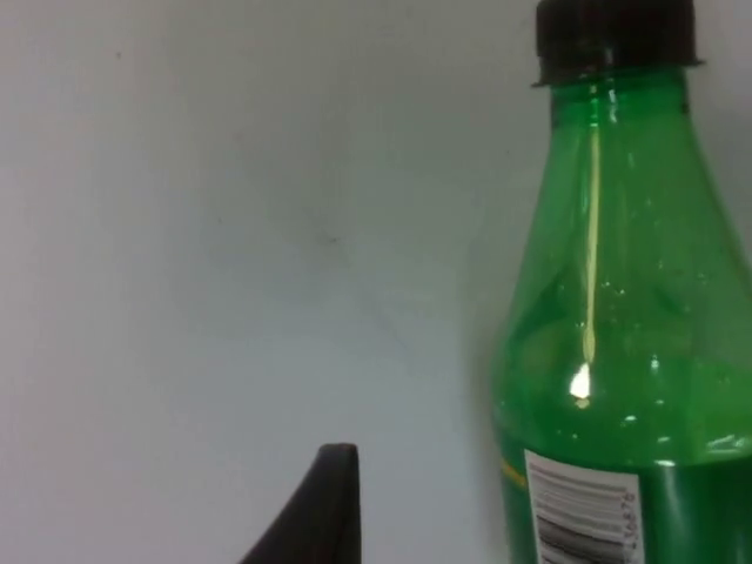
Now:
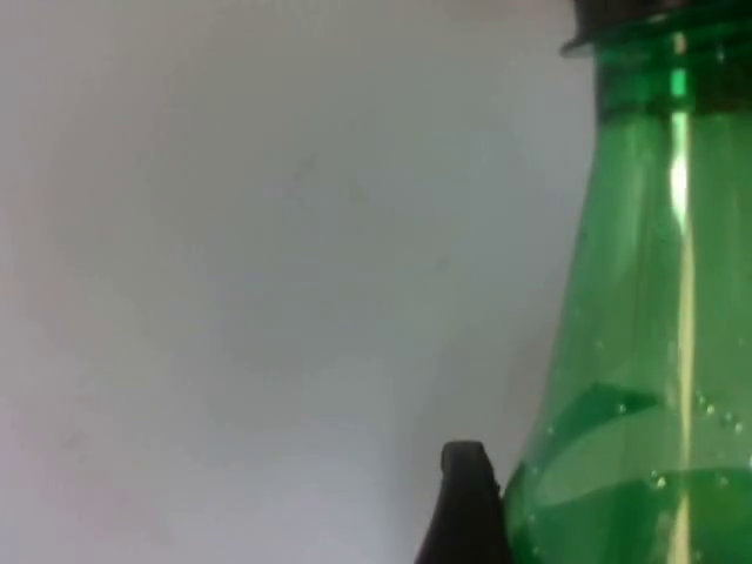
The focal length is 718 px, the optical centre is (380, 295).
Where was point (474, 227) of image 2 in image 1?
[734, 116]
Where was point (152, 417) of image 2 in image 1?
[395, 243]
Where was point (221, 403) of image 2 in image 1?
[457, 243]
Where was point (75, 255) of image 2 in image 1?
[361, 81]
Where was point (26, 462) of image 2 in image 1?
[284, 261]
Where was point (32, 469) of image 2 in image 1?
[287, 268]
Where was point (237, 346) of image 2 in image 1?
[483, 192]
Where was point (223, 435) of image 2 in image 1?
[453, 272]
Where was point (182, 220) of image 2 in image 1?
[461, 62]
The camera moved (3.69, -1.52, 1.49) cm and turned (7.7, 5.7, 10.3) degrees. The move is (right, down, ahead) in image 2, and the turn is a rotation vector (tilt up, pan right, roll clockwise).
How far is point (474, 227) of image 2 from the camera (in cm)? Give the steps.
Match in image 1: (734, 116)
Lens distortion: small
Without the rotation = (734, 116) rotated by (-7.7, -5.7, -10.3) degrees = (615, 171)
Disparity in x = 615 - 474 = 141 px
Pixels from centre = 615 - 380 = 235 px
Depth = (focal length * move right - pixels from centre * move ahead) / disparity = (718 * 3.69 - 235 * 1.49) / 141 = (2649.42 - 350.15) / 141 = 2299.27 / 141 = 16.3 cm
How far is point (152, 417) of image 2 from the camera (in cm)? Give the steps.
Match in image 1: (395, 243)
Lens distortion: small
Without the rotation = (395, 243) rotated by (-7.7, -5.7, -10.3) degrees = (323, 344)
Disparity in x = 323 - 152 = 171 px
Pixels from centre = 323 - 380 = -57 px
Depth = (focal length * move right - pixels from centre * move ahead) / disparity = (718 * 3.69 - (-57) * 1.49) / 171 = (2649.42 - (-84.93)) / 171 = 2734.35 / 171 = 16.0 cm
